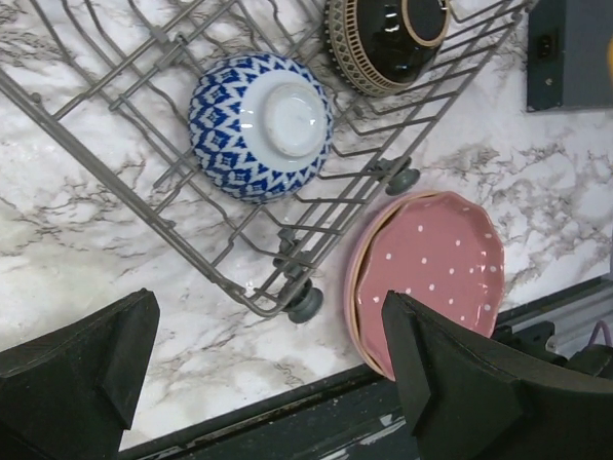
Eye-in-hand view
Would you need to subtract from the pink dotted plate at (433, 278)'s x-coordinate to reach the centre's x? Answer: yes
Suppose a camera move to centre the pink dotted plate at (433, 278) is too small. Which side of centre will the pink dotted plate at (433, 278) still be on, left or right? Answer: right
